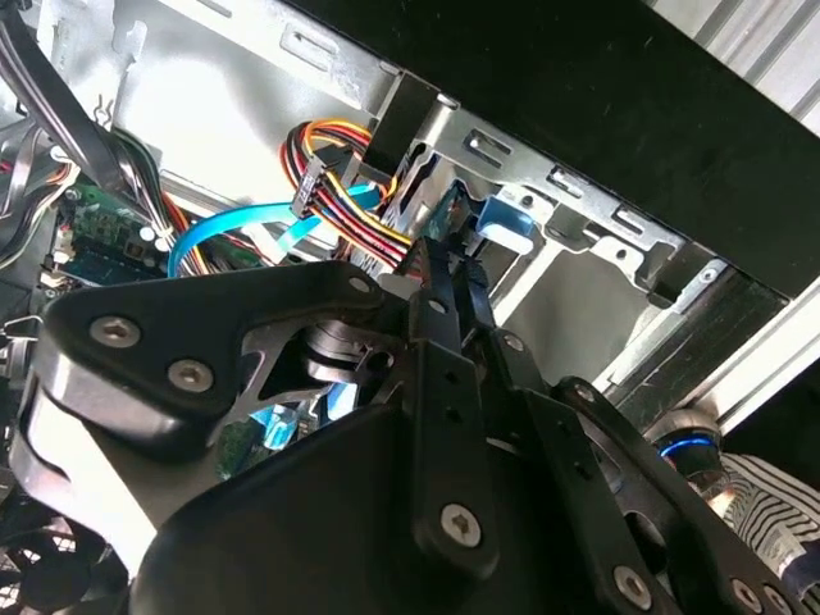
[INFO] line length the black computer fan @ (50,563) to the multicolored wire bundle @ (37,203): 23 centimeters.
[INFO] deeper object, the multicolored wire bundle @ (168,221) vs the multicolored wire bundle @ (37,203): The multicolored wire bundle @ (37,203).
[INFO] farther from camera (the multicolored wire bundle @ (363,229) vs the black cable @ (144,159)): The black cable.
